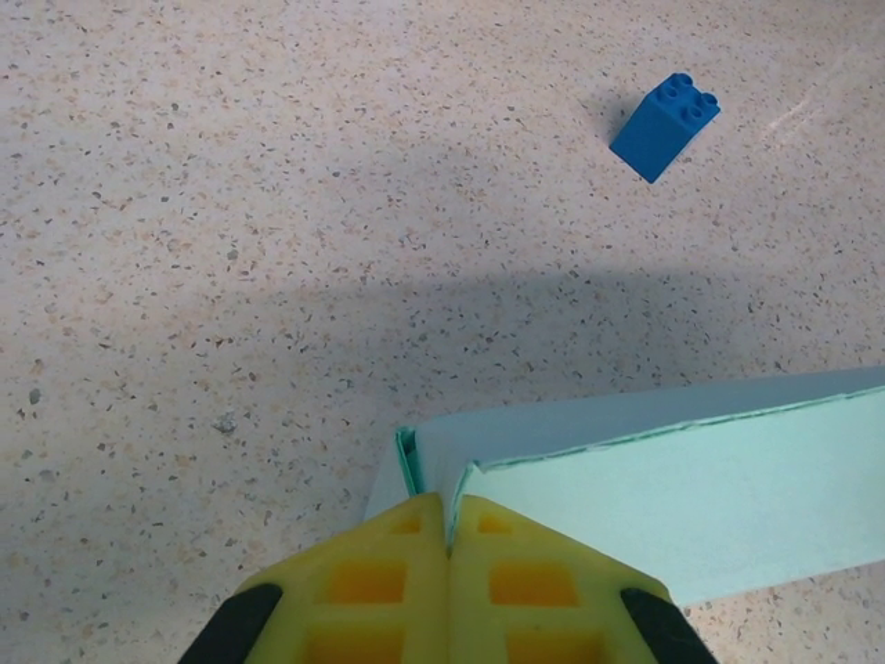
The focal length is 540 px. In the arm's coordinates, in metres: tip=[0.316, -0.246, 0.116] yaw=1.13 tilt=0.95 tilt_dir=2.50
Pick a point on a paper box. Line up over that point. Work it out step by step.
Paper box: at (692, 513)
Where the gripper would land: (369, 561)
Error right in the picture ~ 0.063 m
Error up in the picture ~ 0.007 m
Picture right, in the arm's axes = (cos(yaw), sin(yaw)) = (cos(1.13), sin(1.13)) = (0.427, 0.904)
Picture up, in the arm's axes = (-sin(yaw), cos(yaw)) = (-0.904, 0.427)
Move = error right * picture right + error up * picture up = 0.063 * (0.427, 0.904) + 0.007 * (-0.904, 0.427) = (0.021, 0.060) m
Target = tip + move = (0.316, -0.246) + (0.021, 0.060) = (0.337, -0.186) m
Distance to move = sqrt(0.021**2 + 0.060**2) = 0.064 m
Already lined up (within 0.02 m)? 0.064 >= 0.02, so no
